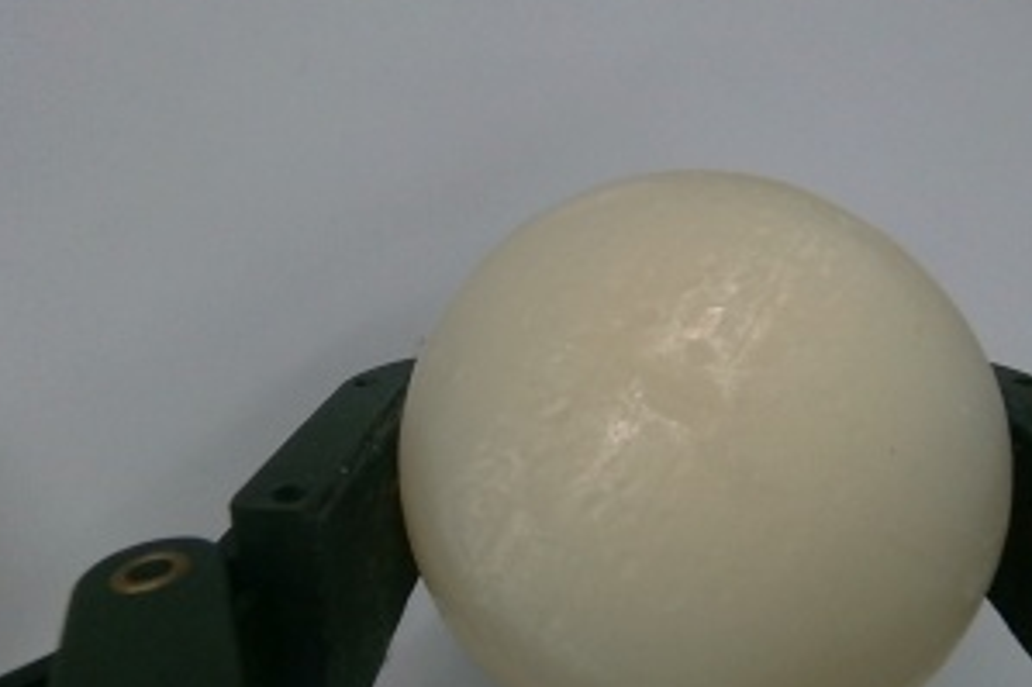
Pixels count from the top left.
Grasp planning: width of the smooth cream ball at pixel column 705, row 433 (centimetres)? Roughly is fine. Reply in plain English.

Around 6cm, I'd say.

